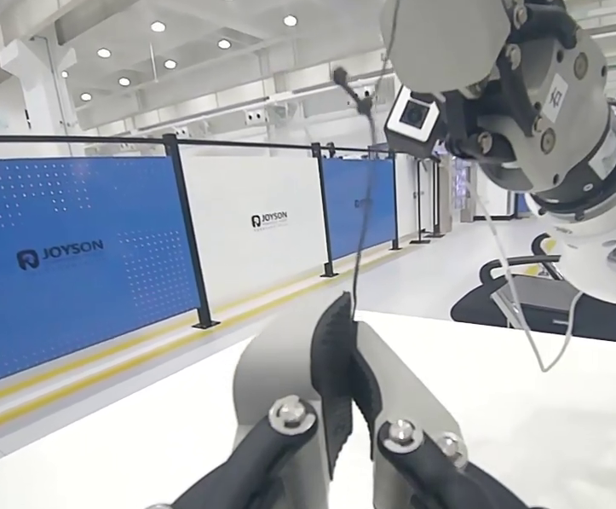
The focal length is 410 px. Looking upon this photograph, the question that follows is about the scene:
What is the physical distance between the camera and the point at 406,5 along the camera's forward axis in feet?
0.55

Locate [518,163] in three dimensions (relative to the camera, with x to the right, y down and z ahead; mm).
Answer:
(99, -43, 192)

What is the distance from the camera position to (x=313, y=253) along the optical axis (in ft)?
11.79

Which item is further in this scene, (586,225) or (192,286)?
(192,286)

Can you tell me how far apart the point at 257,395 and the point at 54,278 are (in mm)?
2212

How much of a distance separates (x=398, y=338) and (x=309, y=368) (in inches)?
20.92

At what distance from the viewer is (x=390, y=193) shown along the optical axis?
4411mm

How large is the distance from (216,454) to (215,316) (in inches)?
98.30

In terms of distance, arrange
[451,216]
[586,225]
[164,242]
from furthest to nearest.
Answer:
[451,216] > [164,242] > [586,225]

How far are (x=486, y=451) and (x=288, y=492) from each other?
0.32 meters

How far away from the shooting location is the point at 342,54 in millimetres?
5775

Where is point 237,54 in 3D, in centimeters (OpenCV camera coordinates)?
(-93.0, -261.9, 589.7)

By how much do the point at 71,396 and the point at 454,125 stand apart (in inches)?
85.28

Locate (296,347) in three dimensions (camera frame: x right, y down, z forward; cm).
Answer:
(-0.3, 2.4, 10.4)

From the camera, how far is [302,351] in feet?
0.34

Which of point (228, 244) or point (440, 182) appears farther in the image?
point (440, 182)

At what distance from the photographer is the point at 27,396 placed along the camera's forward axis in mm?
1854

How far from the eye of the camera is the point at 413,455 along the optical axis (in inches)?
2.95

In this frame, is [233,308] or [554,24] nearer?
[554,24]

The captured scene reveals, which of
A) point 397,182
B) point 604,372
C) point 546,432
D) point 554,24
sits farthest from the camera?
point 397,182

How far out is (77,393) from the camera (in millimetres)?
1879

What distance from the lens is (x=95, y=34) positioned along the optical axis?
218.17 inches

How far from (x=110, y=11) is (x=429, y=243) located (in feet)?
15.37
